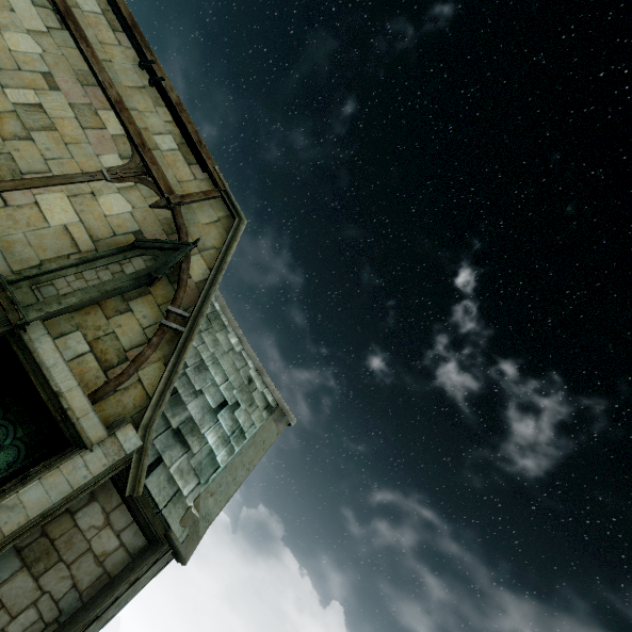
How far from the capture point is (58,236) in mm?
7261

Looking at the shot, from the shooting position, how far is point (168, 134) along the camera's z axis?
986 cm

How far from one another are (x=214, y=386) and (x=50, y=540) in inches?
184

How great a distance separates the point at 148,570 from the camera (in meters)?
6.75

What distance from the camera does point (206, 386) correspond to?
9.64 m

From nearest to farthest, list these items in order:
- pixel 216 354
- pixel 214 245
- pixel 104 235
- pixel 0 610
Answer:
pixel 0 610 < pixel 104 235 < pixel 214 245 < pixel 216 354

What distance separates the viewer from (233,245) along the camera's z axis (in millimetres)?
9932

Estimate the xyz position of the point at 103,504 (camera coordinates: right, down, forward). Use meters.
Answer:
(-4.31, 3.74, 6.71)

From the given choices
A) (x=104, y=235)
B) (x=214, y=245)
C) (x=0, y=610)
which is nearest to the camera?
(x=0, y=610)

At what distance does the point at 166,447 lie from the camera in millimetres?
7915

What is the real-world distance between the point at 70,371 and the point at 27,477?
6.18ft

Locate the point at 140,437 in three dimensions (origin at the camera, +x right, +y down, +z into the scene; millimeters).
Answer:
(-3786, 2540, 7070)

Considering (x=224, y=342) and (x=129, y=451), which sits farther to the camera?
(x=224, y=342)

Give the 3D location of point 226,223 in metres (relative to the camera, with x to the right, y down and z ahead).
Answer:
(-2.89, -2.85, 10.27)

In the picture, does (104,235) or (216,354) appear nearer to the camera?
(104,235)

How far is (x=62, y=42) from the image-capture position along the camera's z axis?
857cm

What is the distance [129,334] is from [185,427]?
9.02 feet

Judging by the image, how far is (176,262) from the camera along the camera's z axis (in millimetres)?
8861

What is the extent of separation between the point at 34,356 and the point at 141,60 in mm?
9062

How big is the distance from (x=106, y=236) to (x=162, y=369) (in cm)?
346

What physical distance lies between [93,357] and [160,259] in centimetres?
266

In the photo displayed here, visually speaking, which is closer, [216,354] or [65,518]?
[65,518]

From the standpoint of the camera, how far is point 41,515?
577 cm
